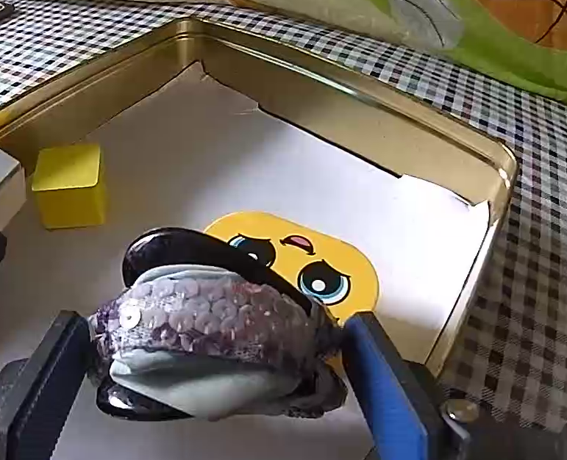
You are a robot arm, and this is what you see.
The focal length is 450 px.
Between the purple sequined hair clip at (x=209, y=333) and the tray at (x=496, y=164), how much farther out is the latter?
Answer: Relative to the camera, the tray at (x=496, y=164) is deeper than the purple sequined hair clip at (x=209, y=333) by 3.7 in.
Between the spot at pixel (x=69, y=323) and the spot at pixel (x=186, y=146), how much farther out is the latter?
Answer: Relative to the camera, the spot at pixel (x=186, y=146) is deeper than the spot at pixel (x=69, y=323) by 5.0 in.
Between the spot at pixel (x=497, y=375) and the spot at pixel (x=557, y=118), how much farther out is the latter?
Answer: Relative to the camera, the spot at pixel (x=557, y=118) is deeper than the spot at pixel (x=497, y=375) by 5.5 in.
Between the yellow cube at (x=69, y=187) and the spot at pixel (x=285, y=112), how much farther out is the latter?
Answer: Relative to the camera, the spot at pixel (x=285, y=112) is deeper than the yellow cube at (x=69, y=187) by 3.0 in.
Between the yellow face block at (x=304, y=267) and the spot at pixel (x=525, y=87), how much farther out is the latter?
Answer: Relative to the camera, the spot at pixel (x=525, y=87) is deeper than the yellow face block at (x=304, y=267) by 6.7 in.
How far does the spot at pixel (x=540, y=337) lie from the point of view of this shot?
Answer: The distance between the lens and the spot at pixel (x=540, y=337) is 6.9 in.
How far off is the tray at (x=496, y=164) from the spot at pixel (x=557, y=118)?
Answer: Straight-line distance, the spot at pixel (x=557, y=118) to the tray at (x=496, y=164): 7.2 in.
